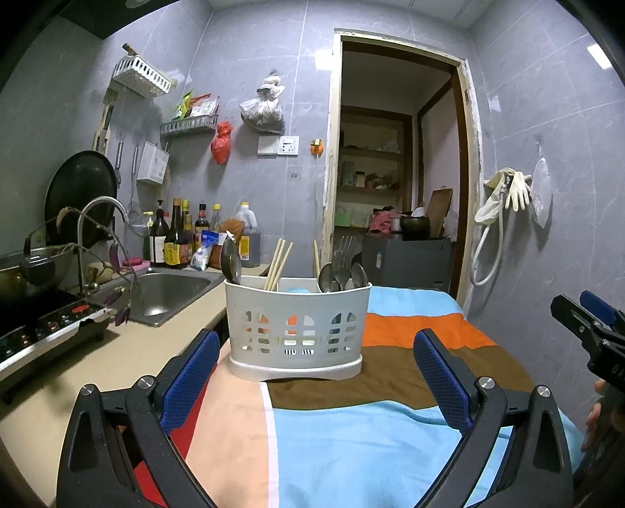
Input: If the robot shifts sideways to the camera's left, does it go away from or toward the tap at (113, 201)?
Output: Toward.
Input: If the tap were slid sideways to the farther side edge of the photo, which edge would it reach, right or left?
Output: Right.
